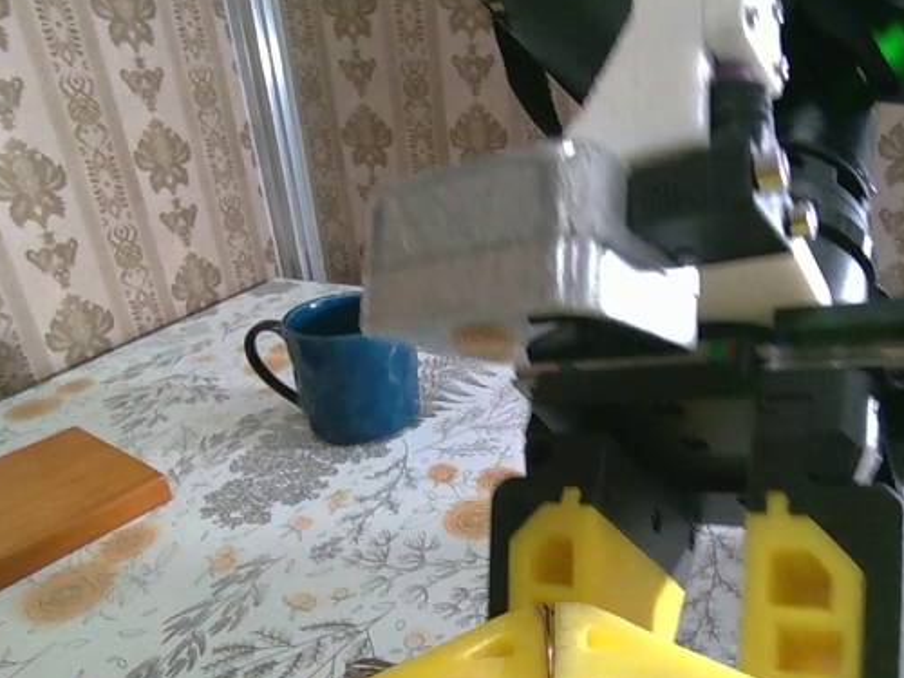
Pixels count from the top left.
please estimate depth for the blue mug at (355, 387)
about 47.1 centimetres
